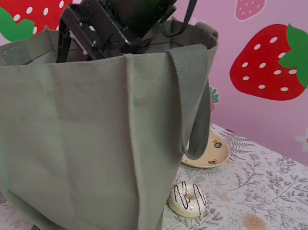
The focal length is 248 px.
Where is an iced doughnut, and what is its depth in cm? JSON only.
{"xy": [187, 199], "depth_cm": 44.3}
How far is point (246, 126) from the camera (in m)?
0.689
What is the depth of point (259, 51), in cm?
60.0
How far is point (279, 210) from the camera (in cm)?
46.3
